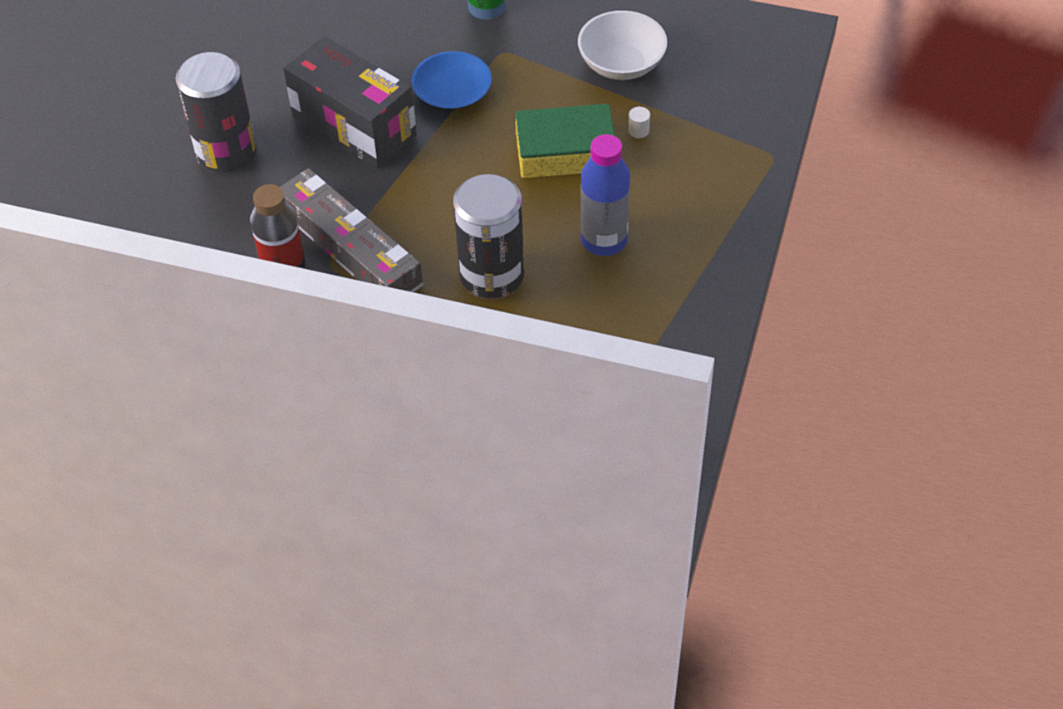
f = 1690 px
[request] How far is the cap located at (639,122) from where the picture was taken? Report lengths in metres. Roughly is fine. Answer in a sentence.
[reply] I'd say 1.8 m.
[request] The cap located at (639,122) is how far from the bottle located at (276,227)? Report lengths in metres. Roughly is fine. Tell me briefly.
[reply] Approximately 0.4 m.
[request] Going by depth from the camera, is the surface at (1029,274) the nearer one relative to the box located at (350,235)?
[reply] nope
